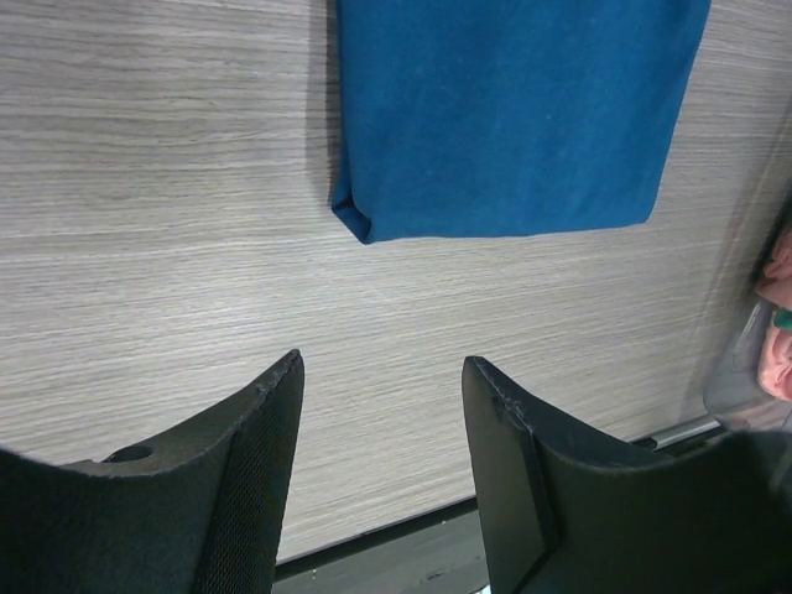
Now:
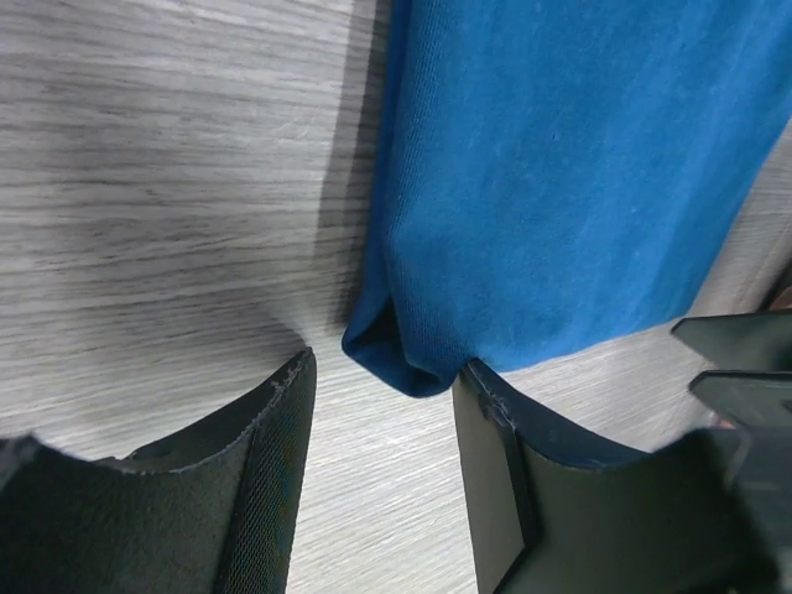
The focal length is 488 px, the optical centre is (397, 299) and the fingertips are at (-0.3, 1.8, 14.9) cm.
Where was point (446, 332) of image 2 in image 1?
[384, 191]
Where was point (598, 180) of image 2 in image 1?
[498, 89]
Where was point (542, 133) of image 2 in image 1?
[449, 58]
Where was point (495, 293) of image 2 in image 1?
[431, 170]
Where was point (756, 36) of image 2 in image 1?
out of view
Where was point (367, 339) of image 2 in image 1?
[345, 204]
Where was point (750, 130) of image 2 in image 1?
[661, 53]
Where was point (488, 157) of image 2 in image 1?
[411, 76]
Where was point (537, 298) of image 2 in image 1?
[470, 179]
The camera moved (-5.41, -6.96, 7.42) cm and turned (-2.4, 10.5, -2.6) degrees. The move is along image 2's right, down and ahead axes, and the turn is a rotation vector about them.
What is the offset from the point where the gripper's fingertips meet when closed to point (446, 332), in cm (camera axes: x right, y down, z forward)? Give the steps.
In image 1: (384, 191)
Lens distortion: small
With the camera's turn undone = (384, 191) rotated by (2.4, -10.5, 2.6) degrees = (298, 164)
Shift in y = 164 - 332 = -168 px
Pixels from centre = 164 - 299 = -135 px
Depth = (focal length × move down - pixels from centre × move ahead) / shift = (488 × (-6.96) - (-135) × 7.42) / (-168) = (-3396.48 - (-1001.7)) / (-168) = -2394.78 / (-168) = 14.3 cm
Right of the camera = (x - centre x) × depth / focal length = (446 - 397) × 14.3 / 488 = 1.4 cm
Down from the camera = (y - centre y) × depth / focal length = (332 - 299) × 14.3 / 488 = 1.0 cm
Offset = (right, down, depth) - fingertips = (1.4, 1.0, 14.3) - (-0.3, 1.8, 14.9) = (1.7, -0.8, -0.6) cm
Is that point where the fingertips would close? maybe
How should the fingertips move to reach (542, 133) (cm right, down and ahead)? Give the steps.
In image 1: (449, 58)
Lens distortion: small
With the camera's turn undone = (449, 58) rotated by (2.4, -10.5, 2.6) degrees = (371, 34)
Shift in x = 371 - 542 = -171 px
Pixels from centre = 371 - 397 = -26 px
Depth = (focal length × move right - pixels from centre × move ahead) / shift = (488 × (-5.41) - (-26) × 7.42) / (-171) = (-2640.08 - (-192.92)) / (-171) = -2447.16 / (-171) = 14.3 cm
Right of the camera = (x - centre x) × depth / focal length = (542 - 397) × 14.3 / 488 = 4.2 cm
Down from the camera = (y - centre y) × depth / focal length = (133 - 299) × 14.3 / 488 = -4.9 cm
Offset = (right, down, depth) - fingertips = (4.2, -4.9, 14.3) - (-0.3, 1.8, 14.9) = (4.5, -6.7, -0.6) cm
Is that point where the fingertips would close? no
